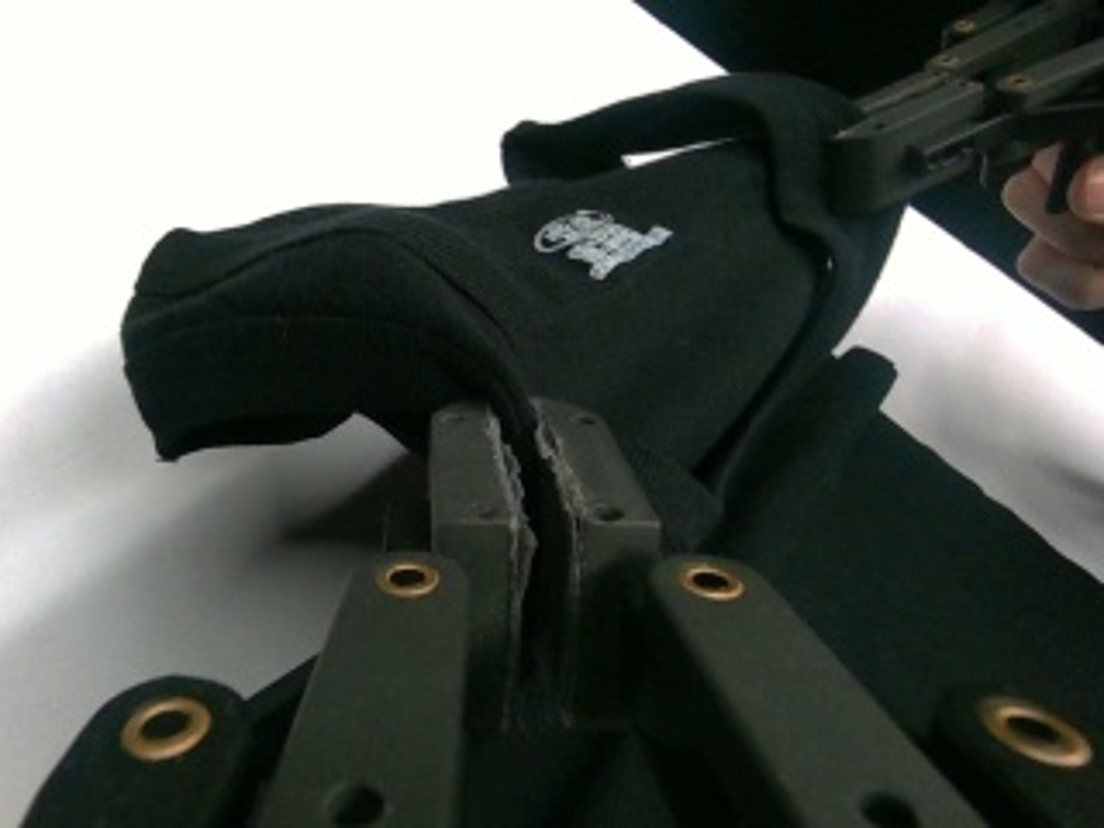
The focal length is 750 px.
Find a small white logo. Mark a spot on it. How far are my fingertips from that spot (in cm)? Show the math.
Where the fingertips would meet: at (508, 464), depth ≈ 11.4 cm
Small white logo: at (602, 243), depth ≈ 17.7 cm
Forward = object depth − fingertip depth = 17.7 − 11.4 = 6.3 cm
Right of the fingertips ≈ 2.7 cm
Down from the fingertips ≈ -4.8 cm
Distance = √(forward² + right² + down²) = √(6.3² + 2.7² + (-4.8)²) = 8.4 cm
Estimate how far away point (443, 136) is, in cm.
33.8
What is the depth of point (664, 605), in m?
0.068
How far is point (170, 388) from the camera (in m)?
0.138
